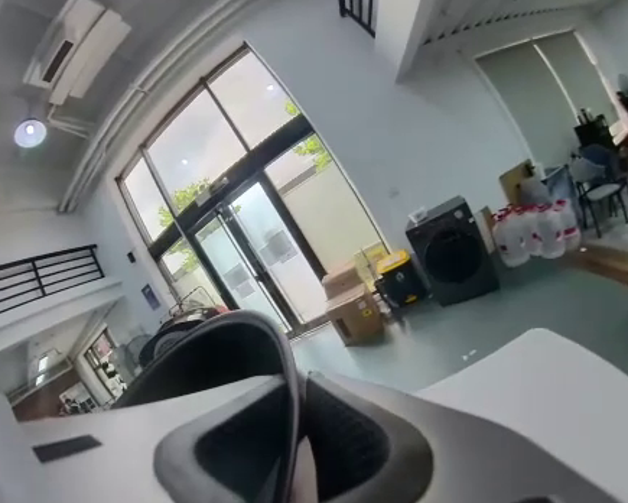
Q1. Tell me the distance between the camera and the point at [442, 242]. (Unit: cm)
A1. 176 centimetres

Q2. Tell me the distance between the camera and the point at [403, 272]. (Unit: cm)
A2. 229 centimetres

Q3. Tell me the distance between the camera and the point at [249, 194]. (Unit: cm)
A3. 311 centimetres

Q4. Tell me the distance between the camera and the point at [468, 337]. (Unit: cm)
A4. 139 centimetres

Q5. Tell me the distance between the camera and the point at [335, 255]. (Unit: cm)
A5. 303 centimetres

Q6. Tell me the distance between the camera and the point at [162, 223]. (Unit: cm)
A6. 342 centimetres

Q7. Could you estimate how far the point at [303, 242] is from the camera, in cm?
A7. 306 centimetres

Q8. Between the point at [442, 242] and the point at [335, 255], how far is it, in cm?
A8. 152 centimetres

